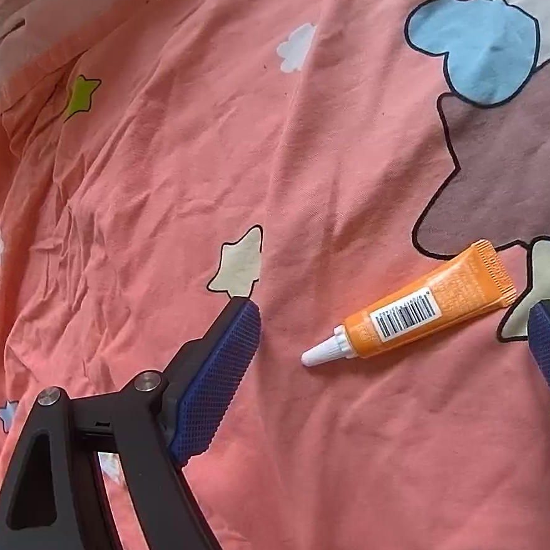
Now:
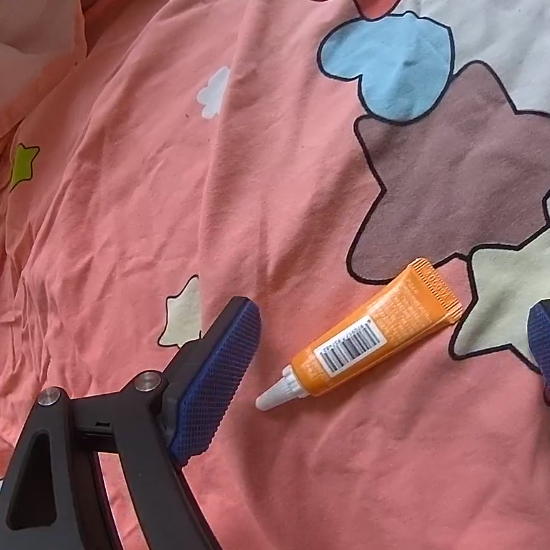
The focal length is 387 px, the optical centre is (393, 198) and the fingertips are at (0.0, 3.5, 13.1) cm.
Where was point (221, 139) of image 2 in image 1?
[302, 95]
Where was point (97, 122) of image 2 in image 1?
[168, 63]
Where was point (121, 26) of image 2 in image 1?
out of view
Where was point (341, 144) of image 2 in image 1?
[422, 117]
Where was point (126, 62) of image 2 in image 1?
[202, 7]
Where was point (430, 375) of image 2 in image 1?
[474, 352]
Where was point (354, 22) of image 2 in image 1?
out of view
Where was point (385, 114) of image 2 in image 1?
[468, 95]
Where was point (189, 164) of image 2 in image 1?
[262, 115]
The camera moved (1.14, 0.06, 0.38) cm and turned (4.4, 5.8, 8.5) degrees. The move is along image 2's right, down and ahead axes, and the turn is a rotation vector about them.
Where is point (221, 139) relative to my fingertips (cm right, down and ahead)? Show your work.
Match in image 1: (302, 95)
Lens distortion: too large to triangulate
Estimated depth ≈ 14.0 cm
Right of the camera ≈ -6.7 cm
Down from the camera ≈ -2.3 cm
Offset = (right, down, depth) - fingertips = (-6.7, -2.3, 14.0) - (0.0, 3.5, 13.1) = (-6.7, -5.8, 0.9) cm
Between the fingers? no
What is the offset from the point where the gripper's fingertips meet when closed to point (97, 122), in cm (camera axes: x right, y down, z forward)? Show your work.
Match in image 1: (168, 63)
Lens distortion: too large to triangulate
Estimated depth ≈ 15.0 cm
Right of the camera ≈ -14.9 cm
Down from the camera ≈ -3.8 cm
Offset = (right, down, depth) - fingertips = (-14.9, -3.8, 15.0) - (0.0, 3.5, 13.1) = (-14.9, -7.3, 1.9) cm
Between the fingers? no
